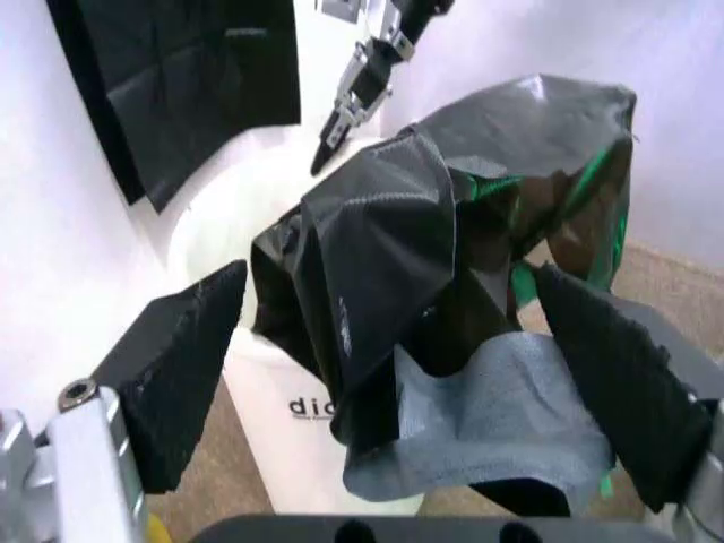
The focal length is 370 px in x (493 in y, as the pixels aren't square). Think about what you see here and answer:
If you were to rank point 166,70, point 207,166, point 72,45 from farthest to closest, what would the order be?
point 207,166 → point 166,70 → point 72,45

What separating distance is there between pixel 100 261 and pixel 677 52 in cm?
85.1

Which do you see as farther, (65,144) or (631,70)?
(631,70)

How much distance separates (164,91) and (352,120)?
0.24 meters

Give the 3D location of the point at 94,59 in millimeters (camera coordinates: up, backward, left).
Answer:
(162, -369, 268)

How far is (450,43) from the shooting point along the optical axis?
76.1cm

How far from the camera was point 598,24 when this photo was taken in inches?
23.66

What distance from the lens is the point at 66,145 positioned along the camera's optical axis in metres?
0.40

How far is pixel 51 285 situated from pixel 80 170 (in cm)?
10.6

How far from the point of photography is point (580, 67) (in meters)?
0.64

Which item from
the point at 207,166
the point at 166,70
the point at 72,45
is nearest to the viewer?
the point at 72,45

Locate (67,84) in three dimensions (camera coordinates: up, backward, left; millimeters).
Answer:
(152, -392, 314)

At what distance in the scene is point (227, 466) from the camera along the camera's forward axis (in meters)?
0.47

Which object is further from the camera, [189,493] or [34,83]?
[189,493]

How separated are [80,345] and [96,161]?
0.18m

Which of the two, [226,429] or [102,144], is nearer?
[102,144]

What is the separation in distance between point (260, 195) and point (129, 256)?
23.1 cm

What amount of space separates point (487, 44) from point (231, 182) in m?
0.59

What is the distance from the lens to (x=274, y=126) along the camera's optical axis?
60.4 centimetres

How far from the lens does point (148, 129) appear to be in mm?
432

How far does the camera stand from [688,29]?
0.54 metres

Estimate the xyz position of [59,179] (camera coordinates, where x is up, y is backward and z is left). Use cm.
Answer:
(7.8, -40.5, 33.3)

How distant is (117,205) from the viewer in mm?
461
